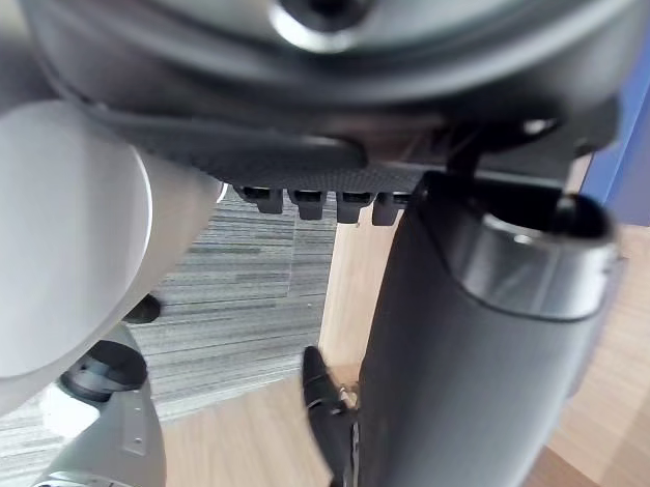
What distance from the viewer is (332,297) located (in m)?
0.844

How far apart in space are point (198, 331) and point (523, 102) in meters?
0.794

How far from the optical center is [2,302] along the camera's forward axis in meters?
0.065

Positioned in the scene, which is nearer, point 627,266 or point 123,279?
point 123,279

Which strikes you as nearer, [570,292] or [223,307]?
[570,292]

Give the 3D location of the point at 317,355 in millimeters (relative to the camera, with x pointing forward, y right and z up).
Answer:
(268, -6, -99)

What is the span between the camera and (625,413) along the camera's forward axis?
1.806ft

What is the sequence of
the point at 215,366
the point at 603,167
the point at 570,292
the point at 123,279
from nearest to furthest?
the point at 570,292 → the point at 123,279 → the point at 603,167 → the point at 215,366

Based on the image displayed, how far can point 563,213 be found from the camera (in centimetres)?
4.6

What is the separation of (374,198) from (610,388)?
776mm

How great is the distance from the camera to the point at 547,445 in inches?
26.24

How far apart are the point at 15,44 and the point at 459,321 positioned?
3.99 inches

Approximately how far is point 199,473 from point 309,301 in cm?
43.5

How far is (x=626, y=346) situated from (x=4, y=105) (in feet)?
2.776

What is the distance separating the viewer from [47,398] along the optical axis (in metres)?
0.365

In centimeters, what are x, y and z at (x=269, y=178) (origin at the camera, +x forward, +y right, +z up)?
(8.1, -1.4, 1.7)

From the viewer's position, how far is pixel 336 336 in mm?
856

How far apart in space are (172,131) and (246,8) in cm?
2.5

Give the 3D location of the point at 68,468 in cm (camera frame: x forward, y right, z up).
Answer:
(25.8, -21.8, -19.2)

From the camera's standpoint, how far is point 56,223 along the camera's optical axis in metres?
0.085

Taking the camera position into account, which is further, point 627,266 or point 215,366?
point 215,366

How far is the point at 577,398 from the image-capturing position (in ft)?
2.037

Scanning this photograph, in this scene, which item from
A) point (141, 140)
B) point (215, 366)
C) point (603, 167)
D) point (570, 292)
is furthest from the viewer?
point (215, 366)
